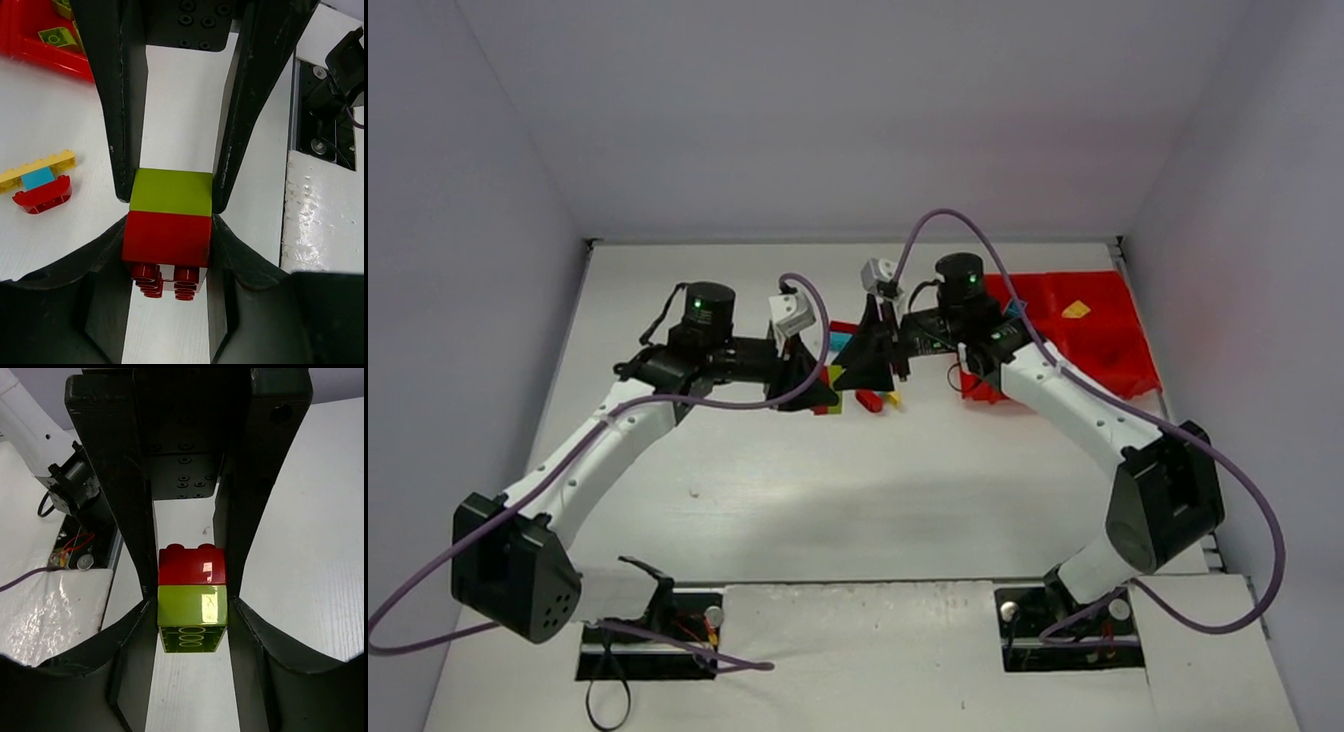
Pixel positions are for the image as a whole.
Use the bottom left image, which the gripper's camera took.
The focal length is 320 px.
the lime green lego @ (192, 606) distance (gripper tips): 0.006 m
